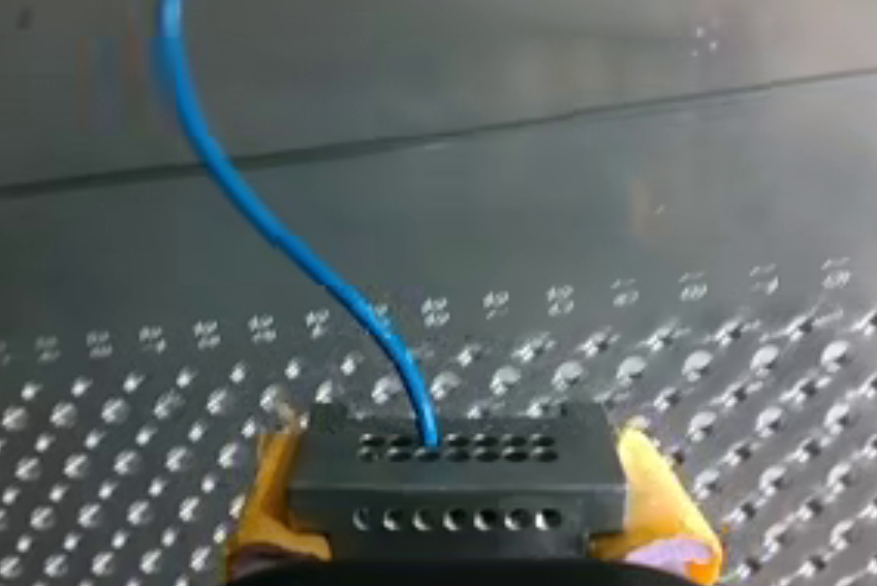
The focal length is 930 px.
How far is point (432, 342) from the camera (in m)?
0.301
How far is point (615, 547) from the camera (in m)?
0.110
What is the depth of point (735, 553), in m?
0.304
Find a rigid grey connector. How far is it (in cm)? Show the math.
Pixel: (457, 463)
Edges: (289, 480), (624, 480)
Size in pixels = 624 - 289 = 335 px
Real size: about 4.0 cm
Distance from the camera = focal length * real size / size in pixels = 930 * 4.0 / 335 = 11.1 cm
